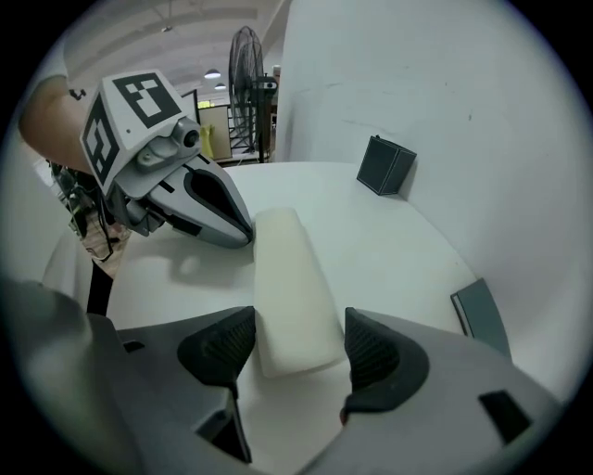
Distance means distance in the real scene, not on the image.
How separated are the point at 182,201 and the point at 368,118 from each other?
56.2 centimetres

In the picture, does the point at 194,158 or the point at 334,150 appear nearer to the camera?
the point at 194,158

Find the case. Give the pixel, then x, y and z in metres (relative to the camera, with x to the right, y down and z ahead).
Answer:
[291, 288], at (-0.006, 0.039, 0.106)

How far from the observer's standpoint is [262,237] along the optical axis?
14.7 cm

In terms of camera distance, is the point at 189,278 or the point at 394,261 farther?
the point at 394,261

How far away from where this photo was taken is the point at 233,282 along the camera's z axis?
144 millimetres

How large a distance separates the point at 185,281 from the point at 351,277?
7.88 inches

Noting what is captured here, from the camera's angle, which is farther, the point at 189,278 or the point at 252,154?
the point at 252,154

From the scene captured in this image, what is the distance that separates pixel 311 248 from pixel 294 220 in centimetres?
4.5

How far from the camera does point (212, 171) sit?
0.142 meters

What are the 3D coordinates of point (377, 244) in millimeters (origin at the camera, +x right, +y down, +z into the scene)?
(127, 10, 208)

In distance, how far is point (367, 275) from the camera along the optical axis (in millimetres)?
170

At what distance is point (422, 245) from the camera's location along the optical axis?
0.220m

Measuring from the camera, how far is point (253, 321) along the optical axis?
9.0 cm

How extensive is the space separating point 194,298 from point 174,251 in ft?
0.264

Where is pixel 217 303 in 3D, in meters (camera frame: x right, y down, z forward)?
(-0.084, 0.068, 0.126)

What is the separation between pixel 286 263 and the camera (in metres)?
0.117

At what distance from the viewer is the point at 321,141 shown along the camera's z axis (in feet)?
2.092
